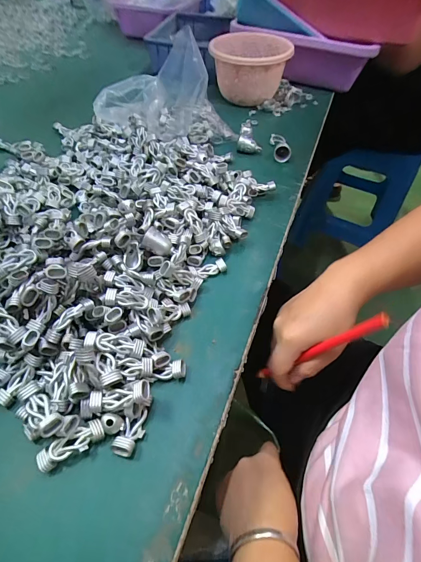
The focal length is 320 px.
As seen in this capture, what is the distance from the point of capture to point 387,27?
521 millimetres

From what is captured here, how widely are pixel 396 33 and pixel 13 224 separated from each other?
2.147ft

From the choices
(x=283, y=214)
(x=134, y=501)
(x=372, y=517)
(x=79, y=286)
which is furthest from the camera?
(x=283, y=214)

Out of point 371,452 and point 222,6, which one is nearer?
point 371,452

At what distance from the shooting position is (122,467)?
0.743 feet

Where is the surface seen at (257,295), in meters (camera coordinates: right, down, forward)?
(0.049, 0.014, 0.331)

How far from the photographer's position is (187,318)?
1.013 feet

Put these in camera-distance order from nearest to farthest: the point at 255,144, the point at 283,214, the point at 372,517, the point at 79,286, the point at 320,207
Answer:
the point at 372,517 < the point at 79,286 < the point at 283,214 < the point at 255,144 < the point at 320,207

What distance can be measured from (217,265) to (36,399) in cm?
20.3

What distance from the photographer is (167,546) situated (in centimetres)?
19.9

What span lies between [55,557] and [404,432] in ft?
0.76

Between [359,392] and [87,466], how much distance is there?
0.21 meters

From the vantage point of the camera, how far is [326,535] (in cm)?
25.6

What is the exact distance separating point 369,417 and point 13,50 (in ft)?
3.47

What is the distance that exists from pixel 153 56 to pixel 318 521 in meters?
0.85

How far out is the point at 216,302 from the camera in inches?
12.64

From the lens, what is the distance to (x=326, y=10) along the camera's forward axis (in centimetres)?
53.8

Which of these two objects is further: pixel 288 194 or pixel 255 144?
pixel 255 144

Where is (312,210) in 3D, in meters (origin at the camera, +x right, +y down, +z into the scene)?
(0.388, -0.268, 1.222)

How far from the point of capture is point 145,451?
0.767 feet

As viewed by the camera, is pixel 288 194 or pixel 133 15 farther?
pixel 133 15

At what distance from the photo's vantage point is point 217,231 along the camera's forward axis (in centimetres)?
36.2

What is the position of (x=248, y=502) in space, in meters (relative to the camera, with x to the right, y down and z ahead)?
(0.034, 0.196, 0.285)
